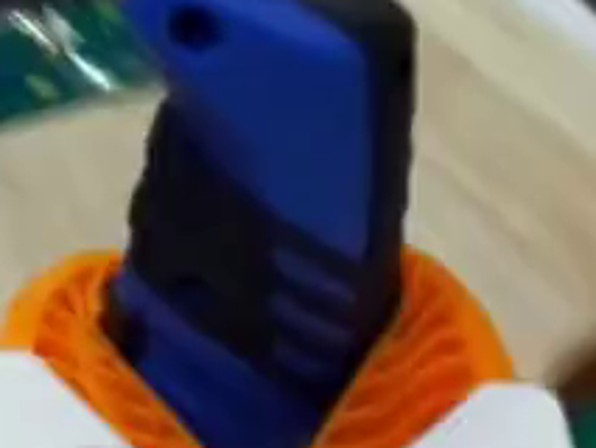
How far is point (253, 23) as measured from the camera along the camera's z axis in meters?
0.158

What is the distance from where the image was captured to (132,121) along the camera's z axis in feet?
2.805

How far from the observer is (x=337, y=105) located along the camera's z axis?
0.159 meters

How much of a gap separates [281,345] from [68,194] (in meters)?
0.649

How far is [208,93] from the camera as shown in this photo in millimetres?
162

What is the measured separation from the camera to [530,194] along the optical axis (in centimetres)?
74.4

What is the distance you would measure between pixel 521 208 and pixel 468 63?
0.194m

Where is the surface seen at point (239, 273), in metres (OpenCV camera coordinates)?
(-0.010, 0.008, 0.168)

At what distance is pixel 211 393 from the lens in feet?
0.570

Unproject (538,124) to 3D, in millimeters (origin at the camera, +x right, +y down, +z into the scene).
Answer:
(185, -77, 807)

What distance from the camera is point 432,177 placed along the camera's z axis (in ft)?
2.549

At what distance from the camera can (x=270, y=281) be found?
0.168 meters

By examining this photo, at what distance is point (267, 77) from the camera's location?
6.28 inches

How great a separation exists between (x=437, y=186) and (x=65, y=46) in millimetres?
396

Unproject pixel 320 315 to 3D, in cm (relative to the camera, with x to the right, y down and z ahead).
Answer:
(0.3, 1.5, 17.1)

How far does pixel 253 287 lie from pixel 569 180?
2.017 ft
